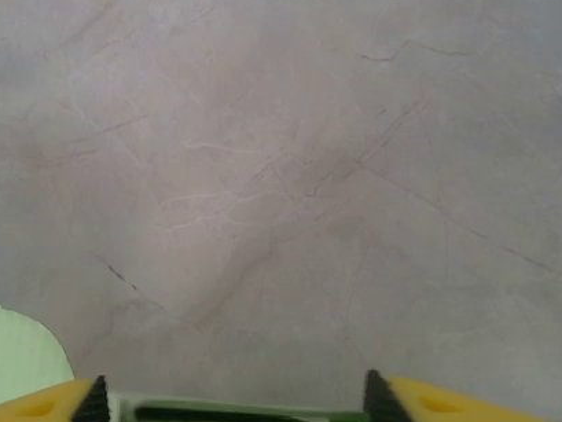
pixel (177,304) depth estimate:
190mm
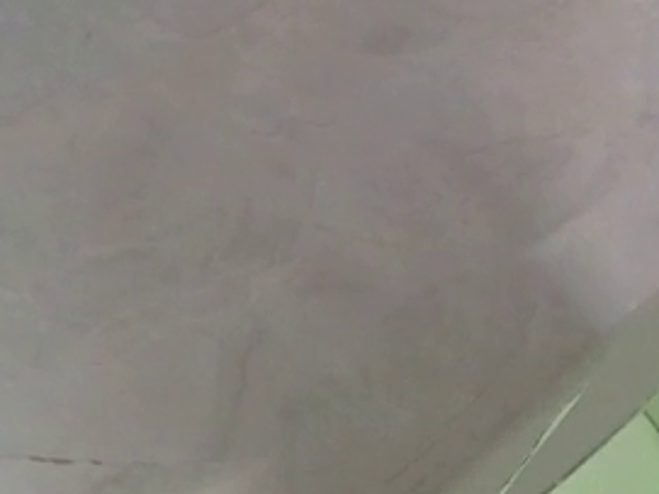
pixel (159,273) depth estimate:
270mm
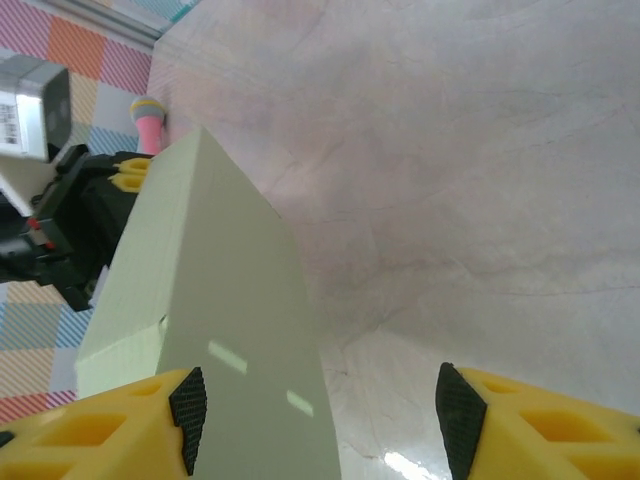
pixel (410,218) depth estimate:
252mm
